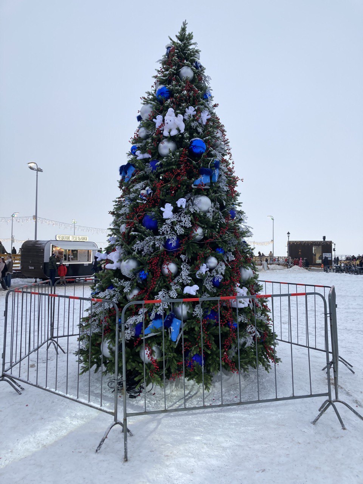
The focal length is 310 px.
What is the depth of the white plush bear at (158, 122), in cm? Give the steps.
Edges: (157, 115), (157, 128)
Real span ≈ 18.8 cm
Span in the image = 128 - 115 = 13 px
Depth = focal length × real span / span in the image = 310 × 18.8 / 13 = 448.3 cm
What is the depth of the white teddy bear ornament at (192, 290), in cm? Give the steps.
Edges: (183, 289), (198, 289)
Real span ≈ 19.3 cm
Span in the image = 198 - 183 = 15 px
Depth = focal length × real span / span in the image = 310 × 19.3 / 15 = 398.9 cm
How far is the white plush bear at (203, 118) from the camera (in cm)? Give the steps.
Edges: (208, 111), (199, 123)
Real span ≈ 21.4 cm
Span in the image = √((208 - 199)² + (123 - 111)²) = 15 px
Depth = focal length × real span / span in the image = 310 × 21.4 / 15 = 442.3 cm
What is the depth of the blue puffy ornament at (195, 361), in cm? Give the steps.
Edges: (187, 361), (204, 361)
Real span ≈ 22.0 cm
Span in the image = 204 - 187 = 17 px
Depth = focal length × real span / span in the image = 310 × 22.0 / 17 = 401.2 cm
